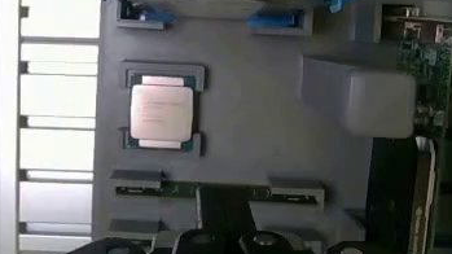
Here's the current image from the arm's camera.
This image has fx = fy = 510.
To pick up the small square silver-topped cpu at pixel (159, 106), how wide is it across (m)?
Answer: That'd be about 0.041 meters.
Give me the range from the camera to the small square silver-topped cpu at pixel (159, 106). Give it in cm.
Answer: Depth: 34.7 centimeters.
